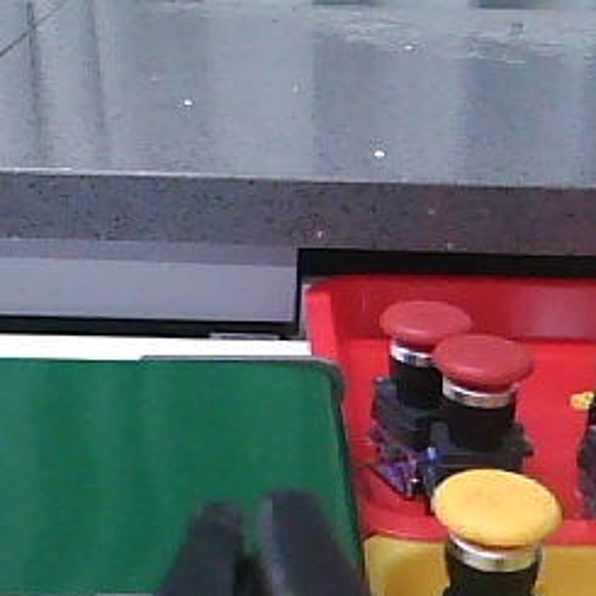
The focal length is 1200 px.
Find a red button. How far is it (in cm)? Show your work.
Location: (482, 363)
Endpoints: (434, 362), (531, 362)
Span in pixels = 531 − 434 = 97 px
Real span ≈ 3.6 cm
Depth = focal length × real span / span in pixels = 1200 × 3.6 / 97 = 44.5 cm
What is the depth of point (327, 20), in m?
1.115
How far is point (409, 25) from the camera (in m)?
1.099
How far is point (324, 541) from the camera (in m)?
0.102
